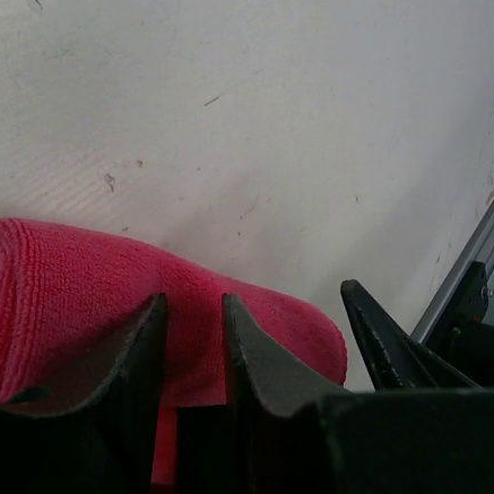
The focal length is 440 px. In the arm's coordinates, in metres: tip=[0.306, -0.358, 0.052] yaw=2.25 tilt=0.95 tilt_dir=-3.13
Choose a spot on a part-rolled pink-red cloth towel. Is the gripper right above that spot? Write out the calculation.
Part-rolled pink-red cloth towel: at (46, 287)
Going straight down, the gripper lands at: (185, 295)
Error right in the picture ≈ -0.047 m
Error up in the picture ≈ 0.011 m
Picture right, in the arm's axes = (cos(yaw), sin(yaw)) = (cos(2.25), sin(2.25)) = (-0.628, 0.778)
Picture up, in the arm's axes = (-sin(yaw), cos(yaw)) = (-0.778, -0.628)
Move = error right × picture right + error up × picture up = -0.047 × (-0.628, 0.778) + 0.011 × (-0.778, -0.628) = (0.021, -0.043) m
Target = tip + move = (0.306, -0.358) + (0.021, -0.043) = (0.327, -0.401) m
Length of the move = √(0.021² + (-0.043)²) = 0.048 m
Lined up (within 0.02 m)? 0.048 ≥ 0.02, so no
